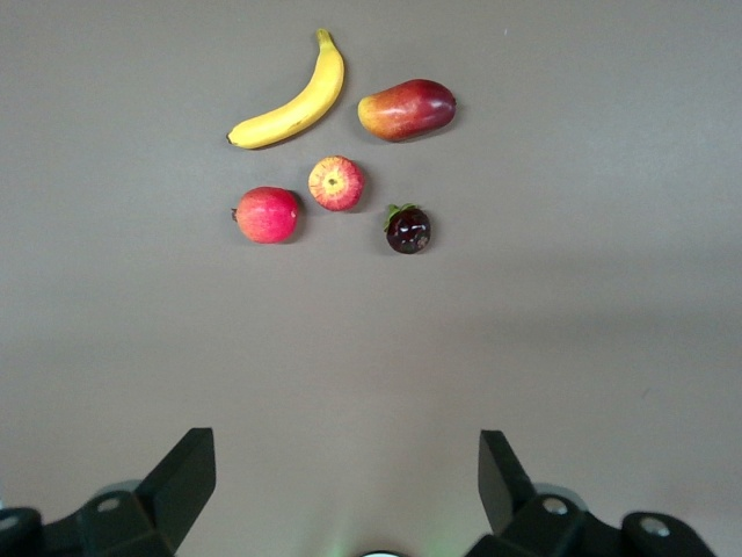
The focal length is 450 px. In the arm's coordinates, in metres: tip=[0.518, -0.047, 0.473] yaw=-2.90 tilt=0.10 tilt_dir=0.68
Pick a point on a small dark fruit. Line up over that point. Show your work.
Small dark fruit: pixel (408, 225)
Where the gripper would land: (398, 282)
Gap right in the image ≈ 0.017 m
Gap up in the image ≈ 0.080 m
Image right, in the arm's axes = (cos(yaw), sin(yaw)) = (cos(-2.90), sin(-2.90)) = (-0.971, -0.239)
Image up, in the arm's axes = (-sin(yaw), cos(yaw)) = (0.239, -0.971)
Move = gap right · image right + gap up · image up = 0.017 · (-0.971, -0.239) + 0.080 · (0.239, -0.971) = (0.003, -0.082) m
Goal = tip + move = (0.518, -0.047) + (0.003, -0.082) = (0.521, -0.129) m
Length of the move = √(0.003² + (-0.082)²) = 0.082 m
Lined up before the move (within 0.02 m)? 0.082 ≥ 0.02, so no
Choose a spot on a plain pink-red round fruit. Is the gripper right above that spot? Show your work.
Plain pink-red round fruit: pixel (267, 214)
Where the gripper would land: (398, 282)
Gap right in the image ≈ -0.161 m
Gap up in the image ≈ 0.099 m
Image right, in the arm's axes = (cos(yaw), sin(yaw)) = (cos(-2.90), sin(-2.90)) = (-0.971, -0.239)
Image up, in the arm's axes = (-sin(yaw), cos(yaw)) = (0.239, -0.971)
Move = gap right · image right + gap up · image up = -0.161 · (-0.971, -0.239) + 0.099 · (0.239, -0.971) = (0.180, -0.058) m
Goal = tip + move = (0.518, -0.047) + (0.180, -0.058) = (0.698, -0.105) m
Length of the move = √(0.180² + (-0.058)²) = 0.189 m
Lined up (within 0.02 m)? 0.189 ≥ 0.02, so no
